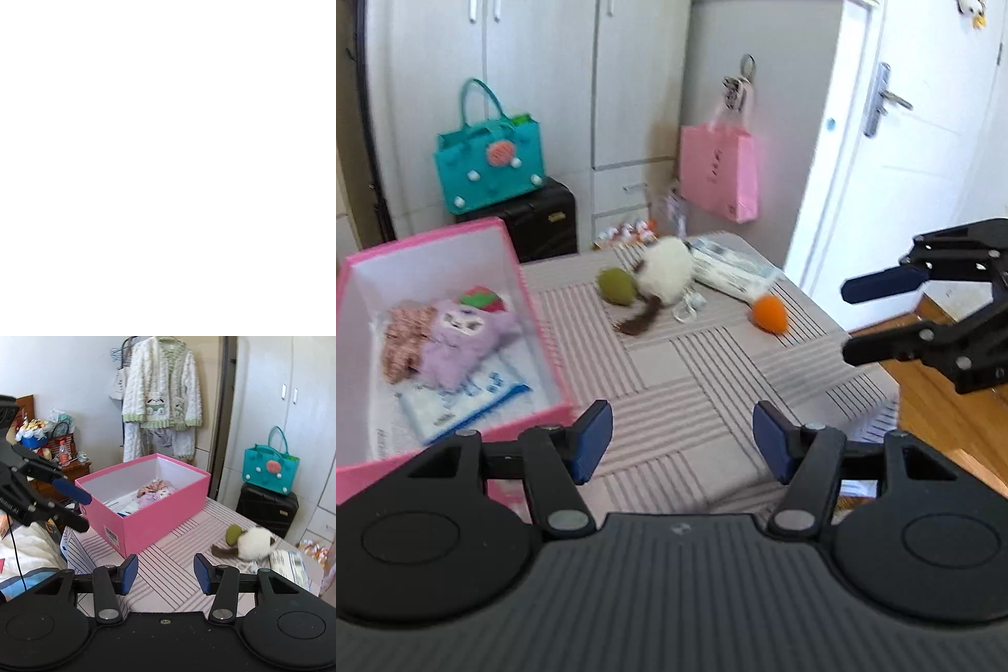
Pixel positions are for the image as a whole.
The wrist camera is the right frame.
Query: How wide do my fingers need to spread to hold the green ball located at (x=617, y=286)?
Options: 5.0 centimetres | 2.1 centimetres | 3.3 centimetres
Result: 5.0 centimetres
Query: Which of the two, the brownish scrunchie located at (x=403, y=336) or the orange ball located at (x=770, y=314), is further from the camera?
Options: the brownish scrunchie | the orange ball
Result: the orange ball
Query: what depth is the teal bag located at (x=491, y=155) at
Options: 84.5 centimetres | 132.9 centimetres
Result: 84.5 centimetres
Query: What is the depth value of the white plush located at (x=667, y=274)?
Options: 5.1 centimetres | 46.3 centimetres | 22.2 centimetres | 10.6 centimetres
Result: 46.3 centimetres
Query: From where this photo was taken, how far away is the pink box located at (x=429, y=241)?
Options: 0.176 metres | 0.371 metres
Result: 0.371 metres
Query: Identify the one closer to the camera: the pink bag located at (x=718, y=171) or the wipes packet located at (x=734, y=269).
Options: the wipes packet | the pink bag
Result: the wipes packet
